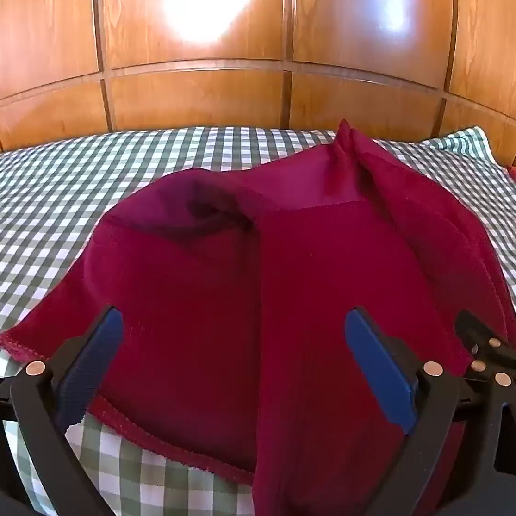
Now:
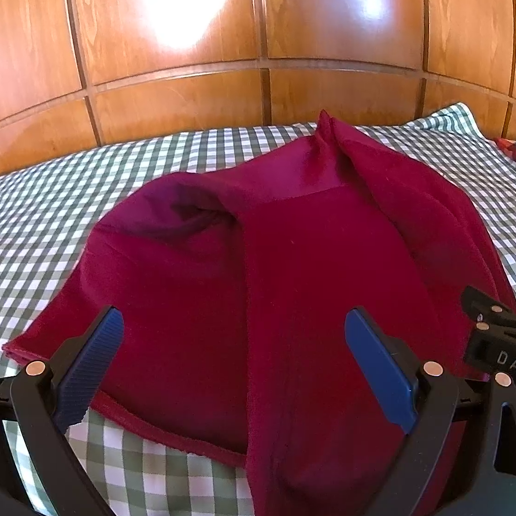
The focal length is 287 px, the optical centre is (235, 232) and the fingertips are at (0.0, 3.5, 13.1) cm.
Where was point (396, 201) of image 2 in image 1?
[412, 220]
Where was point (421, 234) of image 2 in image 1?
[436, 257]
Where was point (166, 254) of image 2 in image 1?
[175, 253]
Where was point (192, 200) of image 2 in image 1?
[208, 199]
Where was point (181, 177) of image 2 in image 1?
[197, 174]
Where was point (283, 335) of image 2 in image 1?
[295, 351]
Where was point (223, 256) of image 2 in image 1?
[236, 262]
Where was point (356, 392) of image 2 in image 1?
[363, 414]
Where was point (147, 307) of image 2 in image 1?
[152, 309]
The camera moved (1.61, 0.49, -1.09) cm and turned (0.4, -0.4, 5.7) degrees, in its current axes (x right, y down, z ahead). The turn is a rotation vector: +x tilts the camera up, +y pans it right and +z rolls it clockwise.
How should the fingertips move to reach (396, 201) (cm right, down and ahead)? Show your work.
Match in image 1: (412, 220)
Lens distortion: too large to triangulate
Depth by eye ≈ 27.3 cm
Right of the camera ≈ 17.4 cm
Down from the camera ≈ -3.4 cm
Offset = (right, down, depth) - fingertips = (17.4, -3.4, 27.3) - (0.0, 3.5, 13.1) = (17.4, -6.9, 14.2) cm
Between the fingers? no
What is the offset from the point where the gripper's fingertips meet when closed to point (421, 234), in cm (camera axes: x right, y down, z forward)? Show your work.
Match in image 1: (436, 257)
Lens distortion: too large to triangulate
Depth by eye ≈ 24.4 cm
Right of the camera ≈ 18.7 cm
Down from the camera ≈ 0.2 cm
Offset = (right, down, depth) - fingertips = (18.7, 0.2, 24.4) - (0.0, 3.5, 13.1) = (18.7, -3.3, 11.3) cm
Between the fingers? no
